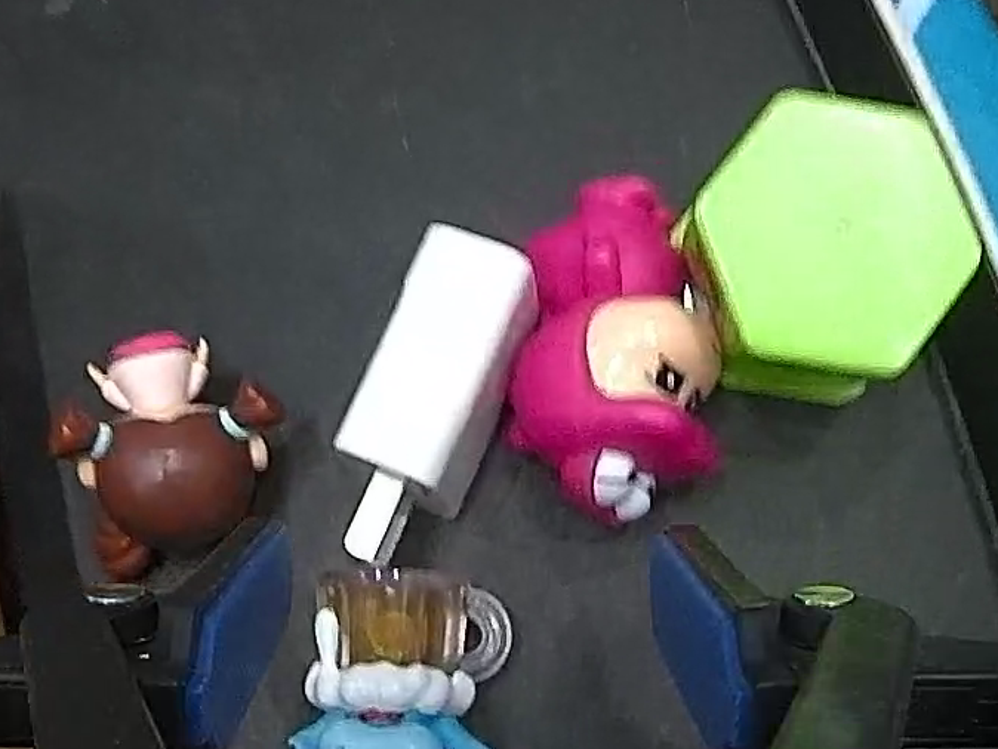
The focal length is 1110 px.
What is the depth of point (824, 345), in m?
0.183
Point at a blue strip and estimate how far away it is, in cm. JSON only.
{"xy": [954, 74], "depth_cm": 25.6}
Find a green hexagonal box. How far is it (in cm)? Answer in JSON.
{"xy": [829, 250], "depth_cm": 18.5}
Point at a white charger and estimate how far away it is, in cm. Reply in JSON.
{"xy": [437, 370], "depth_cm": 20.2}
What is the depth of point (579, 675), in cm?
21.1
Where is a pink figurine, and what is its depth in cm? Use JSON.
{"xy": [609, 354], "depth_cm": 20.2}
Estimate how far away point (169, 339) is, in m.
0.222
